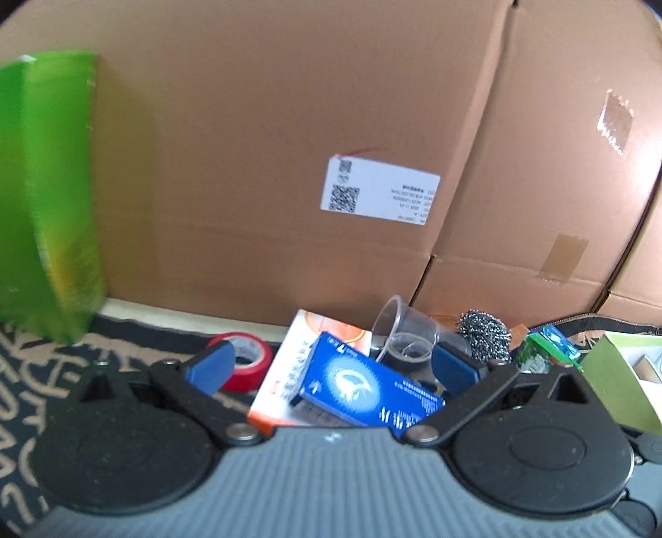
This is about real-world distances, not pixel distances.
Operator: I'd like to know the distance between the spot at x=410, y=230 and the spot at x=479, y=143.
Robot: 86 mm
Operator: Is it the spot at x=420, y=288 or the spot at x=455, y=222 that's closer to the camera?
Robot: The spot at x=455, y=222
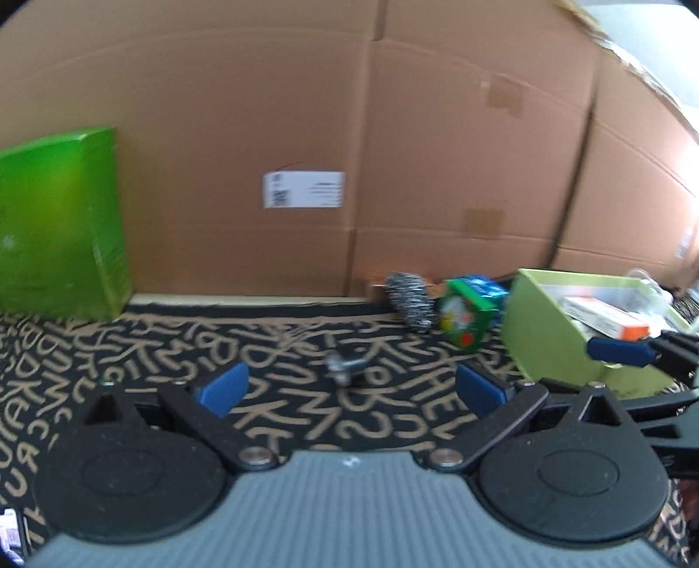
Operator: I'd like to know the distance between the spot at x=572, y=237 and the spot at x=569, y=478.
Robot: 532 mm
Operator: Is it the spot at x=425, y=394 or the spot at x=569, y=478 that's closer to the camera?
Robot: The spot at x=569, y=478
